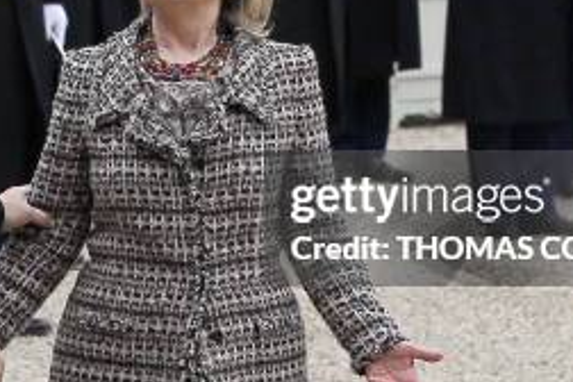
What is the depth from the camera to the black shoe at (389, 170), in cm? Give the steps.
Edges: (368, 155), (404, 182)
Actual size across the line of sight ≈ 14.1 cm
Size in the image = √((404 - 368)² + (182 - 155)²) = 45 px
Focal length ≈ 3730 px
Depth = focal length × actual size / size in the image = 3730 × 14.1 / 45 = 1168.7 cm
